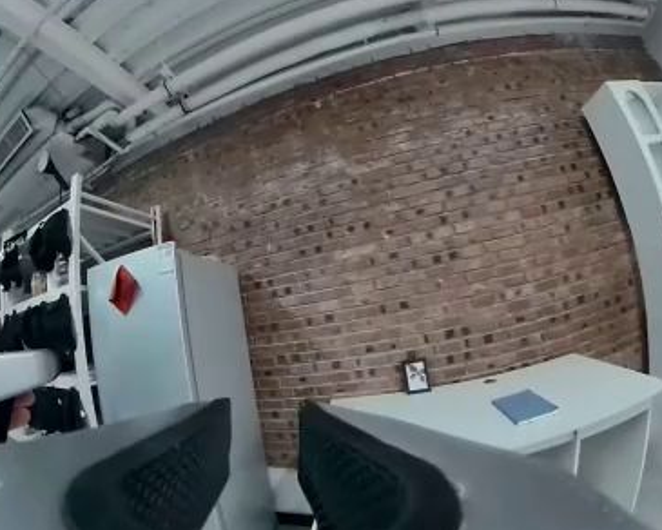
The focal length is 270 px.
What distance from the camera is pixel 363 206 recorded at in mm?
1348

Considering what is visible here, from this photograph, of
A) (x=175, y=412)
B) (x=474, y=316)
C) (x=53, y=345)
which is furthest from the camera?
(x=474, y=316)

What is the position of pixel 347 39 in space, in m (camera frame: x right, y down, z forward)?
(0.134, -1.131, 1.183)

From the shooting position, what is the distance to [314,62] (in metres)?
1.29

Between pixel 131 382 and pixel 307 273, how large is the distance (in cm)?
91.6

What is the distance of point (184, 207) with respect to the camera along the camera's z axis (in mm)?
1503

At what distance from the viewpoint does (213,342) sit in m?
0.97

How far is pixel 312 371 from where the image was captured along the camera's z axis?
1.29 m

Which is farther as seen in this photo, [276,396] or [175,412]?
[276,396]

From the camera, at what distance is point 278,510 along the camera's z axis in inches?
45.71

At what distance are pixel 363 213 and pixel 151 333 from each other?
1065 mm

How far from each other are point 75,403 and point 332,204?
58.60 inches

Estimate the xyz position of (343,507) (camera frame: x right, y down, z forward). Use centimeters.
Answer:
(0.8, 7.7, 7.2)

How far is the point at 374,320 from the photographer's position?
4.209ft

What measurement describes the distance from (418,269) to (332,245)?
1.357ft

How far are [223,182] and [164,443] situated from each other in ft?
5.32

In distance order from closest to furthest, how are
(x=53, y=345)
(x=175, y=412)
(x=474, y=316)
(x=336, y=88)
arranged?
1. (x=175, y=412)
2. (x=53, y=345)
3. (x=474, y=316)
4. (x=336, y=88)

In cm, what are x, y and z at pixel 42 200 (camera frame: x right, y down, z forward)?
(-255.0, -62.4, 159.1)

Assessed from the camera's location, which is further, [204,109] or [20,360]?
[204,109]

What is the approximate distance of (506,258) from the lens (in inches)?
48.23

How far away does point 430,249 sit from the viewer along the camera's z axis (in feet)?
4.21

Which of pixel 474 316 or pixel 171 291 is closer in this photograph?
pixel 171 291

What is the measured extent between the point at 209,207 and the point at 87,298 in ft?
2.76
